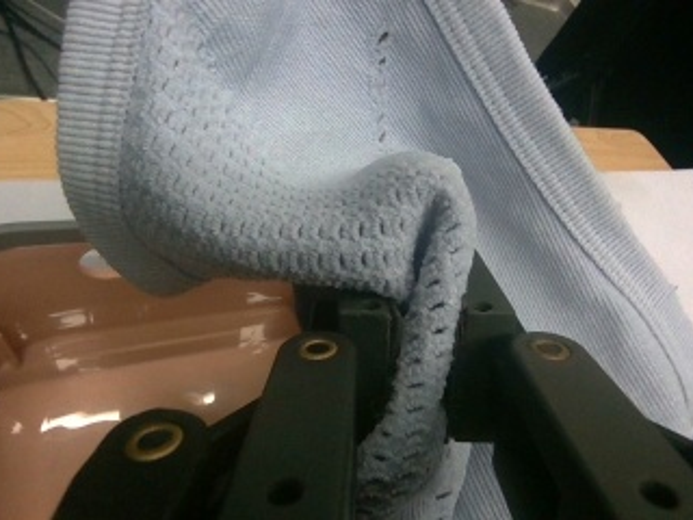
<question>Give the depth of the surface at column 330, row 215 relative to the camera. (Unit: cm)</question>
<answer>Roughly 8.6 centimetres from the viewpoint.</answer>
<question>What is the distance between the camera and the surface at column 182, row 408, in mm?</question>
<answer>254 millimetres or so.</answer>
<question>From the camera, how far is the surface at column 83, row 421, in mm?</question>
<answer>Roughly 236 millimetres from the viewpoint.</answer>
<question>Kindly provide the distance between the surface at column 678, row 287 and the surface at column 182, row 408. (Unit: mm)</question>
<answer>Straight line: 481 millimetres.</answer>
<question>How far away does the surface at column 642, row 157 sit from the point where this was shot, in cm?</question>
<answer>63.5 centimetres.</answer>
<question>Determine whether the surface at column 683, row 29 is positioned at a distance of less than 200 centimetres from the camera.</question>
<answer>yes</answer>
